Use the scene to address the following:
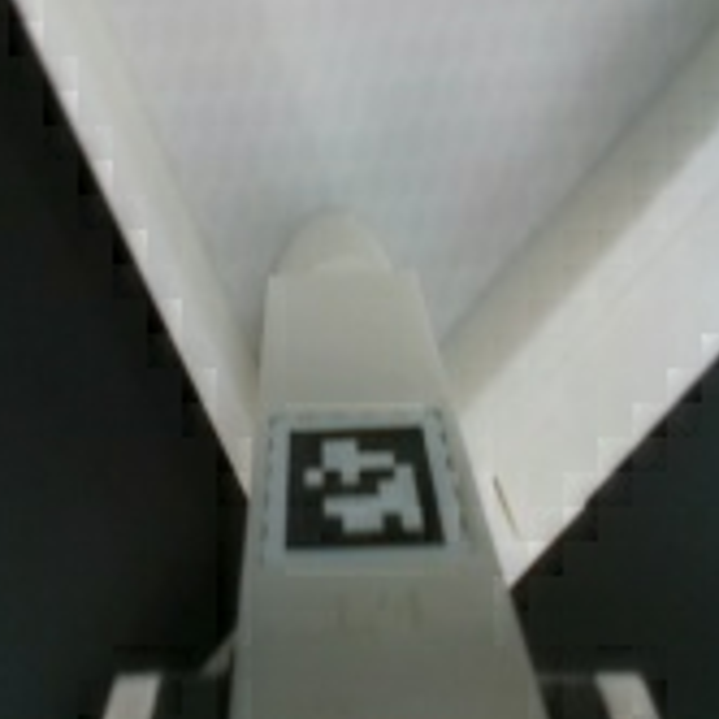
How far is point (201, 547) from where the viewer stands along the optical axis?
0.594ft

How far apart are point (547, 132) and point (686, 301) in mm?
39

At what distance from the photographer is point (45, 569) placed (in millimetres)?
177

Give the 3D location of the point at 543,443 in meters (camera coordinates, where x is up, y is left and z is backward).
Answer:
(-0.011, -0.041, -0.156)

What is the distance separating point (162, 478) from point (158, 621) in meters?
0.024

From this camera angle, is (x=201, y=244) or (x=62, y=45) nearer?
(x=62, y=45)

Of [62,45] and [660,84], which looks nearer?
[62,45]

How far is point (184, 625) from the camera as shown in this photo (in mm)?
185

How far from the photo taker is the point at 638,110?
171 millimetres

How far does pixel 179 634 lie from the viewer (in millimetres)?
185

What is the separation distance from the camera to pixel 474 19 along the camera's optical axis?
0.532 feet

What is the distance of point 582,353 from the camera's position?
152mm

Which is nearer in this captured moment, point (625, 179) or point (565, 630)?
point (625, 179)

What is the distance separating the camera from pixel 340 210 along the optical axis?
167 millimetres

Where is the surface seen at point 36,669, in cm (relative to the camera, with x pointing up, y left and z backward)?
(-4.7, 8.7, -18.2)

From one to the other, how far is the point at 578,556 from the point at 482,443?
0.190 feet

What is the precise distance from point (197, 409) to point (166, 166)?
36 millimetres

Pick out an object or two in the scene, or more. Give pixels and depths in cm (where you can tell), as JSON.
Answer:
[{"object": "slab", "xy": [638, 188], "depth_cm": 15.4}, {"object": "leg", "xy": [370, 534]}]
